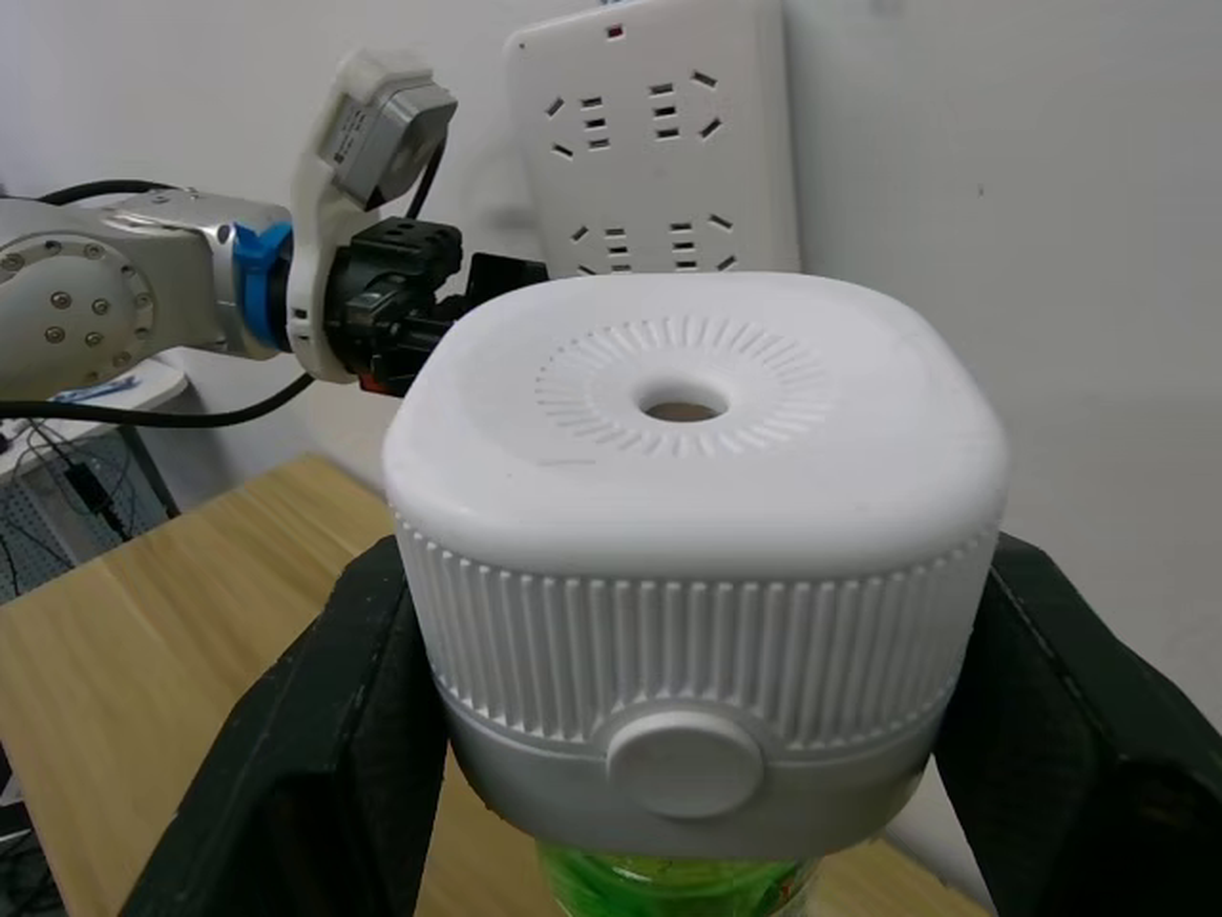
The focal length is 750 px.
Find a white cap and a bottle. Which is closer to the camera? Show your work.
White cap: pixel (697, 625), depth ≈ 5.8 cm
Bottle: pixel (592, 883), depth ≈ 8.3 cm
Depths: 5.8 < 8.3
Closer to the camera: white cap
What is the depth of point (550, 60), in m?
0.237
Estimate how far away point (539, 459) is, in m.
0.062
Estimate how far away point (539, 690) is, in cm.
6.3
